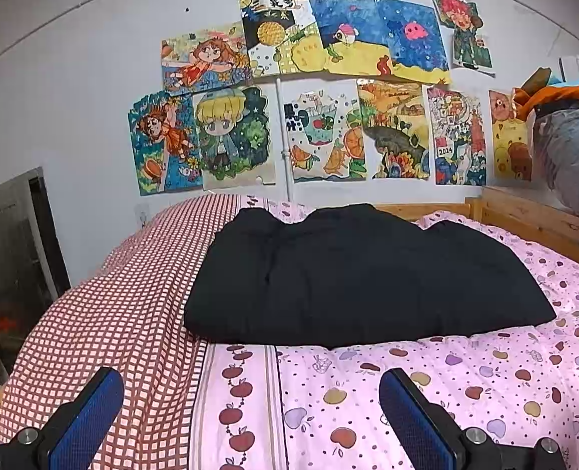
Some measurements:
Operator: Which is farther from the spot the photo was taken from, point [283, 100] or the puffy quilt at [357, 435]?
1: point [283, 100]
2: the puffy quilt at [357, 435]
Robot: 1
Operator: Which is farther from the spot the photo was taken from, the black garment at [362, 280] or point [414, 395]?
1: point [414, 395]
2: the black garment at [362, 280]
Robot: 2
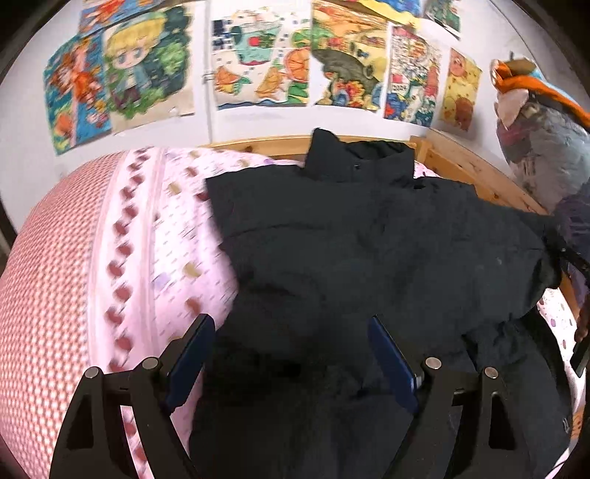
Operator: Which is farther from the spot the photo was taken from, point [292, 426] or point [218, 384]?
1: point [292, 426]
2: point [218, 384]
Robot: 2
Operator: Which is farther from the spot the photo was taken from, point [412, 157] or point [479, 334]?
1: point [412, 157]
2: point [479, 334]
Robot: 1
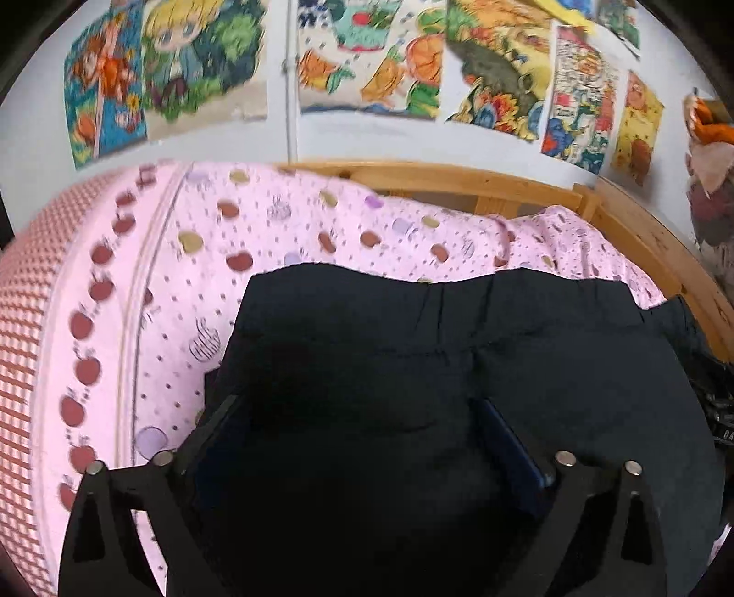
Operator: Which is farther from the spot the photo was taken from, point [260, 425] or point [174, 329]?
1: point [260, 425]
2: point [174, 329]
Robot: 2
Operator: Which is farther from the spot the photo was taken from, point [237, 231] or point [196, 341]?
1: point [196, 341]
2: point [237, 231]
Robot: 2
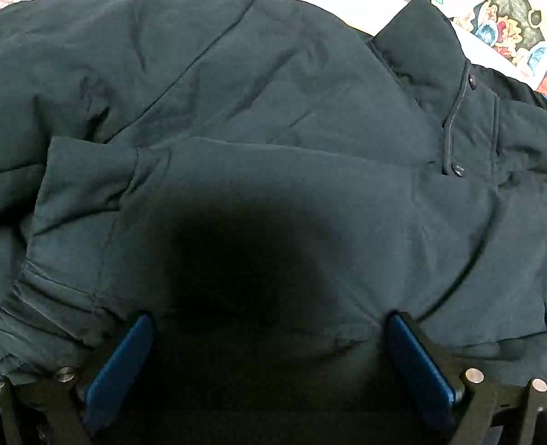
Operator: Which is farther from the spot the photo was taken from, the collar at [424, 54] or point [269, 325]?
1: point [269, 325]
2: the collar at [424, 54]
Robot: 2
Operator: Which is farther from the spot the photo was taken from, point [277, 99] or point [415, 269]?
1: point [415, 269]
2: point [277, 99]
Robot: 2
